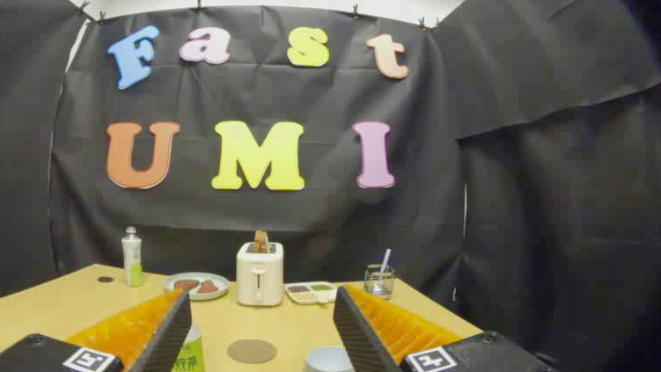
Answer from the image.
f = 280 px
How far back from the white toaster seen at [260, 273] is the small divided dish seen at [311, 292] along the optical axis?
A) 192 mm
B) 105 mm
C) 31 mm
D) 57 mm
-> B
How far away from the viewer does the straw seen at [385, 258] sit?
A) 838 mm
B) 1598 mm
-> A
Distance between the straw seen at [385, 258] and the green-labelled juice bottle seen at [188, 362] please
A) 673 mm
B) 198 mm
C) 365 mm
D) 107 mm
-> A
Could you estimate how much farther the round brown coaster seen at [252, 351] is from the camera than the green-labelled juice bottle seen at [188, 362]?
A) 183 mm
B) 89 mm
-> A
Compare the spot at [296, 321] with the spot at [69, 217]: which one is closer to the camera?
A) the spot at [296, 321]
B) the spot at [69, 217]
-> A
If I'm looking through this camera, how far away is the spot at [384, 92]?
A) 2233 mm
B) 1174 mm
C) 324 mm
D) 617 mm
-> B
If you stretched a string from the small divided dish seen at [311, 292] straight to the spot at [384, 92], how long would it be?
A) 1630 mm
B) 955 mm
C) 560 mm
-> B
